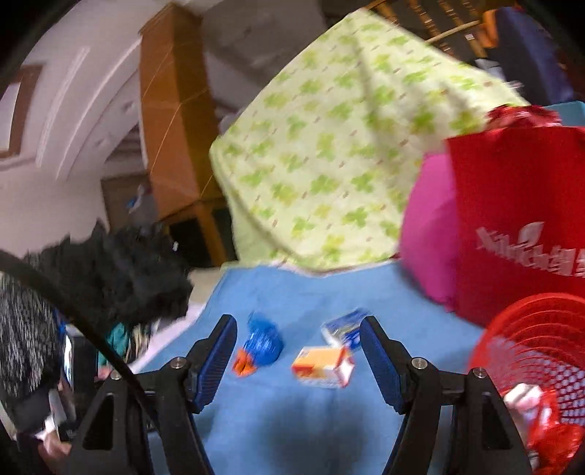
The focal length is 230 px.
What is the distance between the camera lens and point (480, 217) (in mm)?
237

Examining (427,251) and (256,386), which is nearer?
(256,386)

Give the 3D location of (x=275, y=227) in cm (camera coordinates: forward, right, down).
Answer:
(100.8, -9.6, -13.5)

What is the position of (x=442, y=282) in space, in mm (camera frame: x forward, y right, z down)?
(396, 306, 53)

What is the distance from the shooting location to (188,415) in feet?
0.170

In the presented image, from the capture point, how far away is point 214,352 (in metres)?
0.085

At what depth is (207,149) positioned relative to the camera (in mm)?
1136

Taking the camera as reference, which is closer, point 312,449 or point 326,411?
point 312,449

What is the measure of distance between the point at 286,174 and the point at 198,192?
462 mm

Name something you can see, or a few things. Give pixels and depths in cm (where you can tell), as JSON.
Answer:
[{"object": "red mesh basket", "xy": [530, 365]}, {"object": "wooden cabinet", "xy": [172, 120], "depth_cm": 95.2}, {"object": "wrapper", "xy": [261, 345], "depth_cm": 39.9}, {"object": "orange carton", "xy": [323, 365], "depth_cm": 29.6}]

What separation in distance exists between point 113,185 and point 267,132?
4.209 m

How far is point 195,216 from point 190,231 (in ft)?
0.325

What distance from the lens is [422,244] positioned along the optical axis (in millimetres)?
448

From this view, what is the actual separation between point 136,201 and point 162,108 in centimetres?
362.5

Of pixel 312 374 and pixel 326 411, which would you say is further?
pixel 312 374

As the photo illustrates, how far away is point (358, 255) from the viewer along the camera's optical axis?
0.871 meters

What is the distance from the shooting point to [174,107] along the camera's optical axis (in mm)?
921

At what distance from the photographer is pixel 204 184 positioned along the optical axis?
3.588 feet
